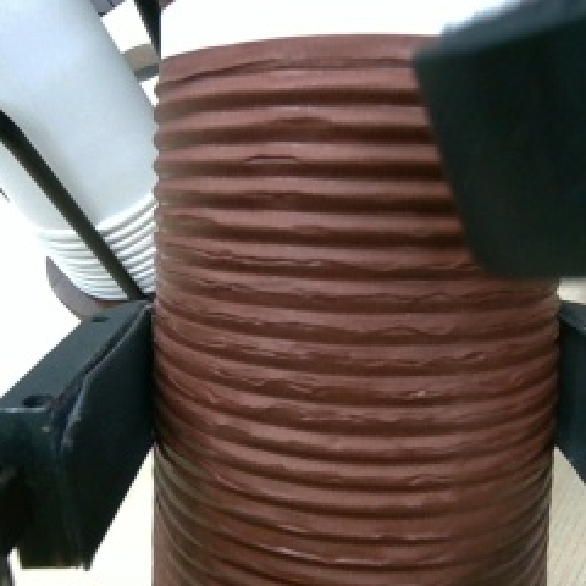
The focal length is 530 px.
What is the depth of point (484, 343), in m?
0.07
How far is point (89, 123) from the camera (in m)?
0.18
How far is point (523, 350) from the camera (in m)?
0.07
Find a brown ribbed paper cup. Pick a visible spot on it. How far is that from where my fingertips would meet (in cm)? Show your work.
Where the fingertips would meet: at (352, 329), depth: about 11.4 cm
Brown ribbed paper cup: at (355, 357), depth: about 6.4 cm
Forward = object depth - fingertip depth = 6.4 - 11.4 = -5.0 cm
Right of the fingertips: about -0.4 cm
Down from the fingertips: about 0.0 cm
Distance = sqrt(forward^2 + right^2 + down^2) = sqrt((-5.0)^2 + (-0.4)^2 + 0.0^2) = 5.0 cm
